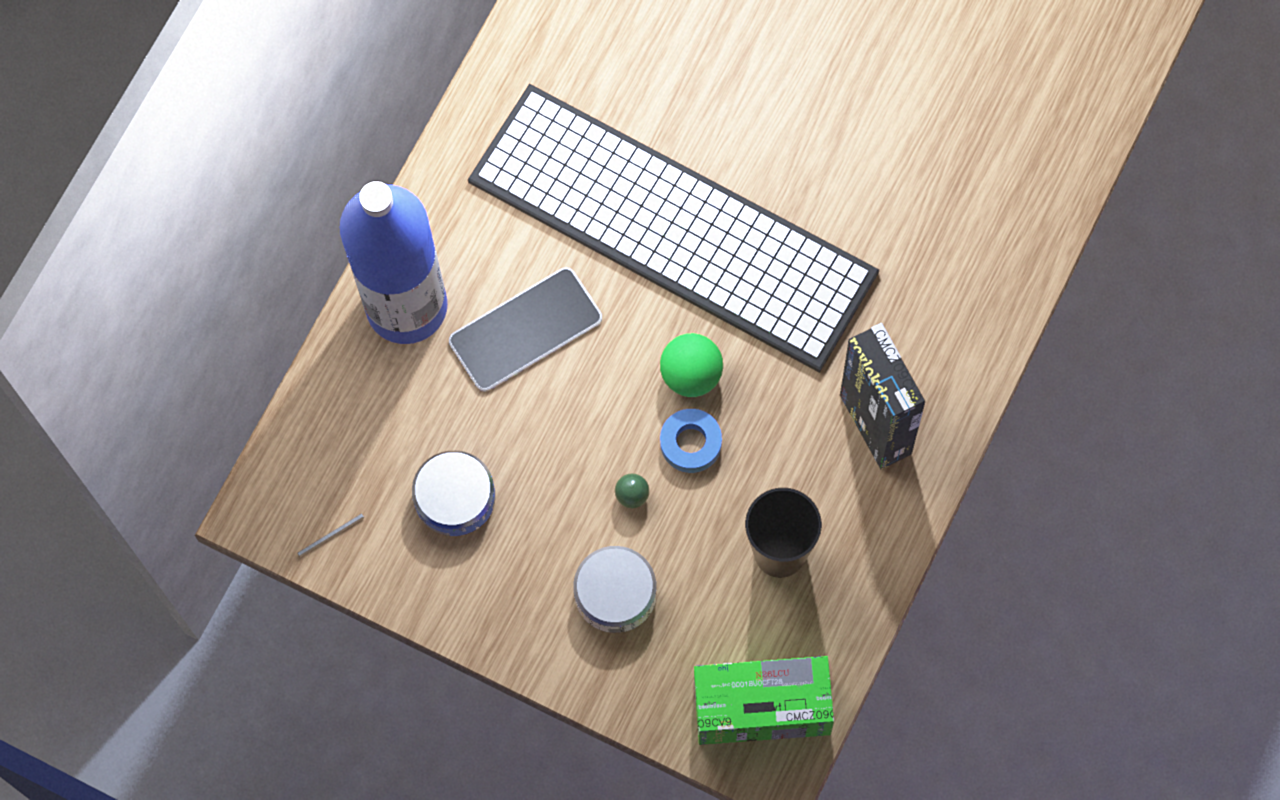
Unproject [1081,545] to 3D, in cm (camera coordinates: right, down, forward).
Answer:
(56.4, 18.6, 364.7)

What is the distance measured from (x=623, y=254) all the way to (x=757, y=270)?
14.4 centimetres

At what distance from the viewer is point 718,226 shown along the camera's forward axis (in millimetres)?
3044

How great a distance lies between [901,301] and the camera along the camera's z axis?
9.950ft

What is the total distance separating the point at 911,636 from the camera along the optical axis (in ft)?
11.858

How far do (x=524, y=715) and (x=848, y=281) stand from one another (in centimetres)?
85.5

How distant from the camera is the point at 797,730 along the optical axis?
2.855 m

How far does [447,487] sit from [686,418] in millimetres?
259

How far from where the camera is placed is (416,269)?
9.331 feet

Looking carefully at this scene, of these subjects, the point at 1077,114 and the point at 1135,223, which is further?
the point at 1135,223

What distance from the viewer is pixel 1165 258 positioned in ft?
12.347

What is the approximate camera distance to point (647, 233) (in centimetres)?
304.3

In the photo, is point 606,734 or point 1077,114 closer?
point 606,734

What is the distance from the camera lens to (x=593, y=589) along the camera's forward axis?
2.907 meters

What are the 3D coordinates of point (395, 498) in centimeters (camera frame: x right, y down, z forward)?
(-25.5, 10.3, 297.6)

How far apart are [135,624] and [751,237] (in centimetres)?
107.1

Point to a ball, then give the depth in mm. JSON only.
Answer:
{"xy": [691, 365], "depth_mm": 2947}

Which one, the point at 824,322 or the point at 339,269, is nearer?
the point at 824,322

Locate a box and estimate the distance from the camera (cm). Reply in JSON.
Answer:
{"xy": [763, 700], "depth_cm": 283.3}
